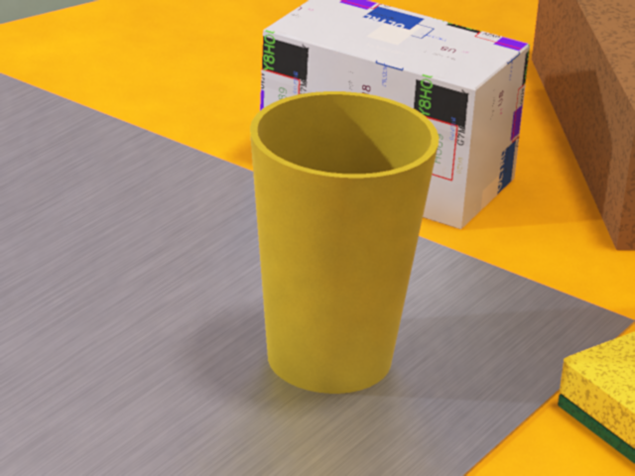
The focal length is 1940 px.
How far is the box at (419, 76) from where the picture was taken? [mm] 917 mm
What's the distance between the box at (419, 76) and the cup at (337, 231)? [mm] 174 mm
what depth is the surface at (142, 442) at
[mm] 777 mm
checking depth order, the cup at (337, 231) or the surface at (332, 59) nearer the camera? the cup at (337, 231)
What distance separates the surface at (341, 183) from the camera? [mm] 751 mm
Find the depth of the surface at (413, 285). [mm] 893 mm
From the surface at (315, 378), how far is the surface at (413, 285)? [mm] 101 mm
